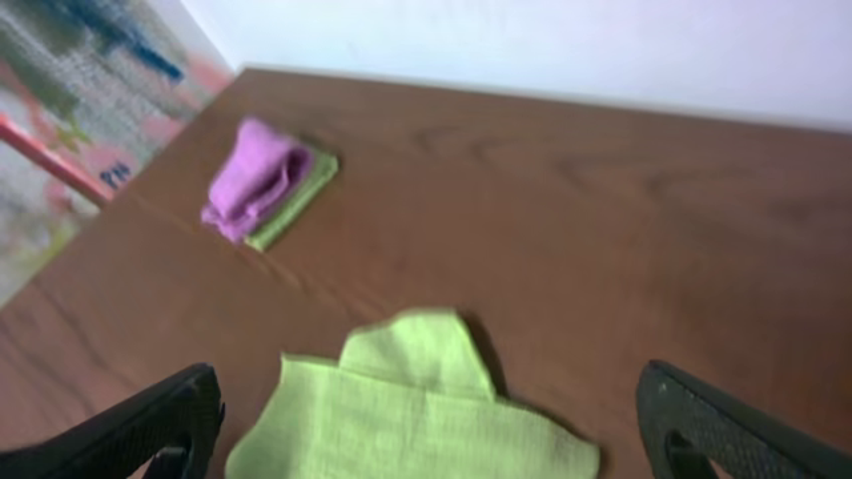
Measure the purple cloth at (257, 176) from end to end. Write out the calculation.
Physical size: about 15.0 cm
Endpoints: (225, 236), (281, 135)
Size in the image = sqrt((281 - 225)^2 + (236 - 135)^2) = 115 px
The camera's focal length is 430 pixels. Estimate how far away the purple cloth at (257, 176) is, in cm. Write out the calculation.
Depth = focal length * physical size / size in the image = 430 * 15.0 / 115 = 56.1 cm
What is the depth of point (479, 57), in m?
0.580
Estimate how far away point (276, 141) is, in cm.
56.1
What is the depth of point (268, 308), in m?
0.503
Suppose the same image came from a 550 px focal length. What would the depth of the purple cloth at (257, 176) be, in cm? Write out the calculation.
Depth = focal length * physical size / size in the image = 550 * 15.0 / 115 = 71.7 cm
